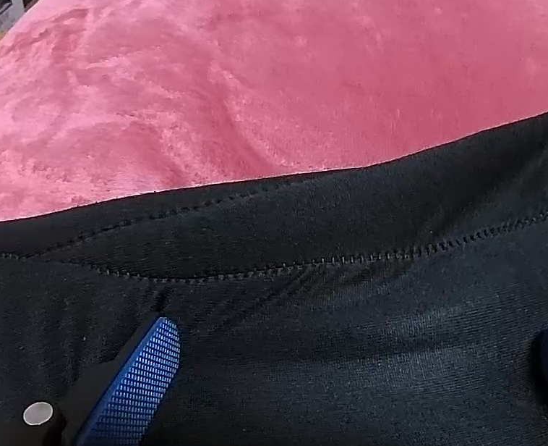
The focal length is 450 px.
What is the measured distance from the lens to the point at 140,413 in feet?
0.297

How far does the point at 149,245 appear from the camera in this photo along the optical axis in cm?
12.5

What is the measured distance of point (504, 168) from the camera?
13.5cm

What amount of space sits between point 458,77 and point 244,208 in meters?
0.129

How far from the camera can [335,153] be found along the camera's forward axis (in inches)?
6.18

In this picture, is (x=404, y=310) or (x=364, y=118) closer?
(x=404, y=310)

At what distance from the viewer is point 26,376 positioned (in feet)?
0.335

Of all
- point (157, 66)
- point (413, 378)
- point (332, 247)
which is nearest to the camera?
point (413, 378)

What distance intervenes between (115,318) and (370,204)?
80mm

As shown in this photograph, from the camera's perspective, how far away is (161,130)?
0.169m

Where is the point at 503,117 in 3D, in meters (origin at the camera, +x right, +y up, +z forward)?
(0.098, 0.046, 0.172)

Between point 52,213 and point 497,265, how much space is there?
0.482ft

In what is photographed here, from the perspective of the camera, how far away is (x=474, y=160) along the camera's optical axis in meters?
0.135

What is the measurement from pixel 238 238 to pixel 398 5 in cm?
19.4

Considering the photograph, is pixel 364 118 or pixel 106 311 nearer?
pixel 106 311

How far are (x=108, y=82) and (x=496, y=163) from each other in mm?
171

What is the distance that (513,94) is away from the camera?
18.4 cm

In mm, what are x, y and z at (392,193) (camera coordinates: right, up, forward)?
(35, 9, 130)

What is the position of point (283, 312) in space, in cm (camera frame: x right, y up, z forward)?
(0.2, -2.3, 11.6)

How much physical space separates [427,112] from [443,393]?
117mm

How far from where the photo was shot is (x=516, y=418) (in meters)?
0.091

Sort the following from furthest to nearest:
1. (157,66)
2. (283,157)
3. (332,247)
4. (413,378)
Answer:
(157,66), (283,157), (332,247), (413,378)

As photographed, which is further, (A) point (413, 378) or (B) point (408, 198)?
(B) point (408, 198)
